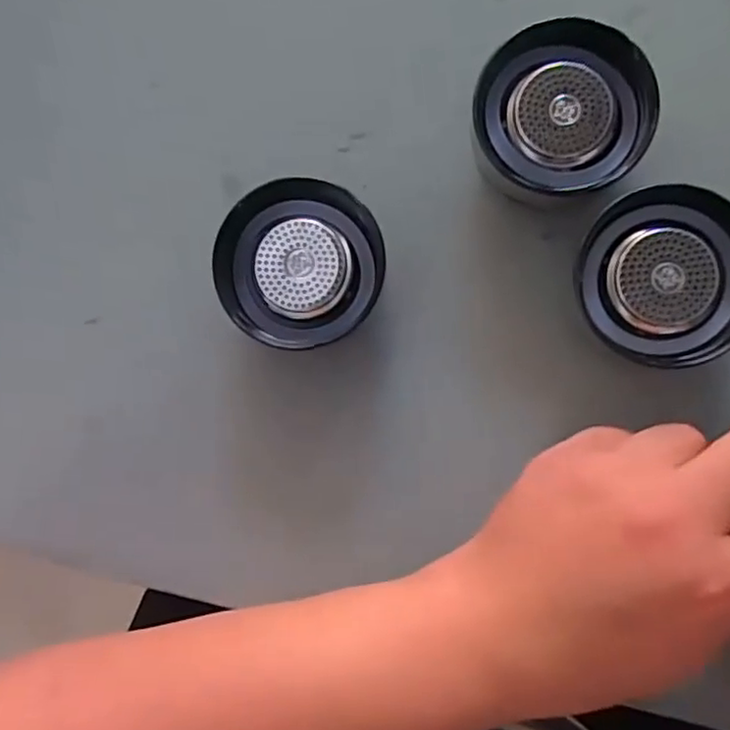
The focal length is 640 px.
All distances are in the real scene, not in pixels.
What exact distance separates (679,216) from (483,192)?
7.7cm

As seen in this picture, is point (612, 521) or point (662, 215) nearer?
point (612, 521)

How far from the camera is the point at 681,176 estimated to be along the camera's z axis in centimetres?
27.6

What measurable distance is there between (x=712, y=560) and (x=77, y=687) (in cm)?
21.9

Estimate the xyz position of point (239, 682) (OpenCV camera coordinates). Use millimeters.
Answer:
(-46, 117, 236)

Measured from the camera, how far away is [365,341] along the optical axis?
28.5 cm

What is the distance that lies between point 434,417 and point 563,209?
0.104m

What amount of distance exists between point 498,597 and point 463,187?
0.540 ft

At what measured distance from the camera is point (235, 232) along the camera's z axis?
9.97 inches

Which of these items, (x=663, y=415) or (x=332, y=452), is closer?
(x=663, y=415)

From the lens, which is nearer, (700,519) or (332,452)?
(700,519)

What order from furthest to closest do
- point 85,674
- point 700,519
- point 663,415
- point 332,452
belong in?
1. point 332,452
2. point 663,415
3. point 85,674
4. point 700,519

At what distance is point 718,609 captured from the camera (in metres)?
0.196

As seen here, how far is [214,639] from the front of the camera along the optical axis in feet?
0.804

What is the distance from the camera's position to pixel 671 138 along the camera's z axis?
27.6 cm

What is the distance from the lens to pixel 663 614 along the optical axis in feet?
0.648

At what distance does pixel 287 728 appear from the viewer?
23.0 cm

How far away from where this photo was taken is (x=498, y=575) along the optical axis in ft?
0.742

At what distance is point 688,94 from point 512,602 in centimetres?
22.2

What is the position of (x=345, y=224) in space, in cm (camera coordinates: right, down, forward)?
(-0.8, -5.7, 26.0)

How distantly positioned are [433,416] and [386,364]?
31 mm

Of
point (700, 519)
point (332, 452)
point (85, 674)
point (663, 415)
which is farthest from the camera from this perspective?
point (332, 452)

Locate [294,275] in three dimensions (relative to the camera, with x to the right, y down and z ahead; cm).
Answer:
(-2.8, -3.6, 25.7)
